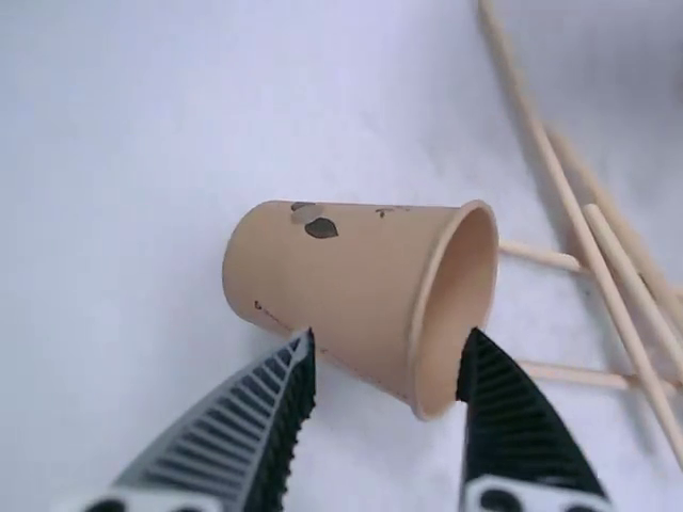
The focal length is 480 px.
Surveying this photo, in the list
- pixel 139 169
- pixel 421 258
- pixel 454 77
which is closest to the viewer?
pixel 421 258

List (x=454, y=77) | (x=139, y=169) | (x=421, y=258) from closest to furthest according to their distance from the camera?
(x=421, y=258) → (x=454, y=77) → (x=139, y=169)

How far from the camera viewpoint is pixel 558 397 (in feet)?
0.567

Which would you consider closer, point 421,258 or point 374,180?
point 421,258

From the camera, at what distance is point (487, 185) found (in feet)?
0.611

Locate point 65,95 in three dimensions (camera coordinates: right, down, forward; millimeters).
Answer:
(-156, -90, 285)

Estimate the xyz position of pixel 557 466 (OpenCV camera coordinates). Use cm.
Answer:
(3.9, 3.8, 8.5)

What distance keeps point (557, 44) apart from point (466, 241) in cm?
8.1

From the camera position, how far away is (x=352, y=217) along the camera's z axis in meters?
0.158

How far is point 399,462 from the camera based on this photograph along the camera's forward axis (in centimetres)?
19.6

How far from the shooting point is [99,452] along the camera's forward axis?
0.256 meters

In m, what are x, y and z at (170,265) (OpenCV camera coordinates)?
(-0.080, 0.007, 0.241)

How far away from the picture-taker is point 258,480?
0.282 ft

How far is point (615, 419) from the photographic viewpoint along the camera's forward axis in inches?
6.57

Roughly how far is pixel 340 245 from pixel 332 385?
3.24 inches

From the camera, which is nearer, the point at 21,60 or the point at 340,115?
the point at 340,115

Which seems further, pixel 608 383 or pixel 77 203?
pixel 77 203

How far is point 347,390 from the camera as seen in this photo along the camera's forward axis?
20.4 cm

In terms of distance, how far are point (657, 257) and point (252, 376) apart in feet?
0.462

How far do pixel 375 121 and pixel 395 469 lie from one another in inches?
5.66

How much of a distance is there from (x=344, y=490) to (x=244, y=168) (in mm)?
149

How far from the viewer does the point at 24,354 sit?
281 mm

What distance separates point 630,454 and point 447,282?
0.084 meters
